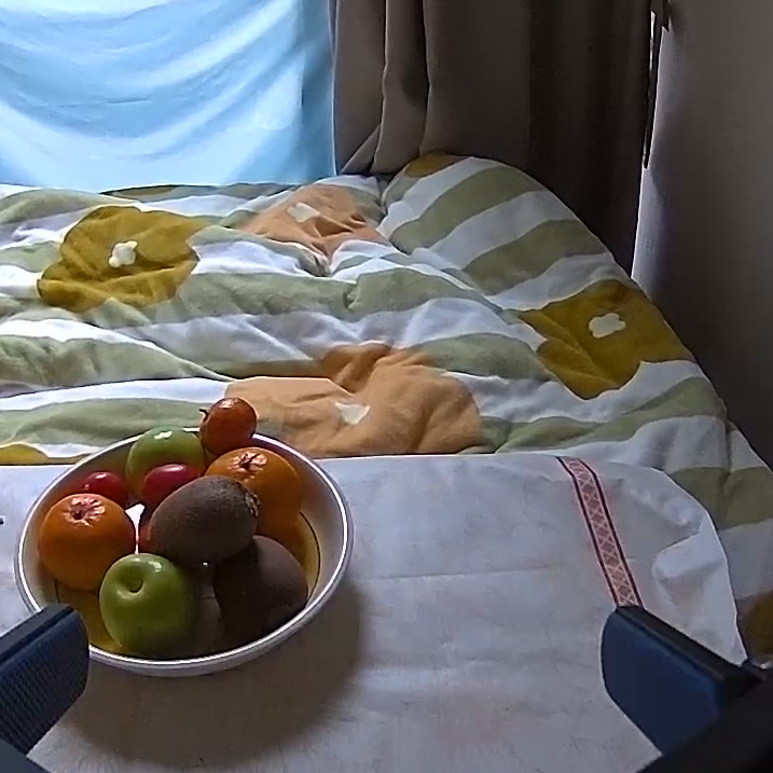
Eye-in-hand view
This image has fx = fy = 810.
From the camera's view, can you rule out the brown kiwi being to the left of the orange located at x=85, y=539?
yes

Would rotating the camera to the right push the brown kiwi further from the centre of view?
yes

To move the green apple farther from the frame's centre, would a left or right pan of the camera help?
right

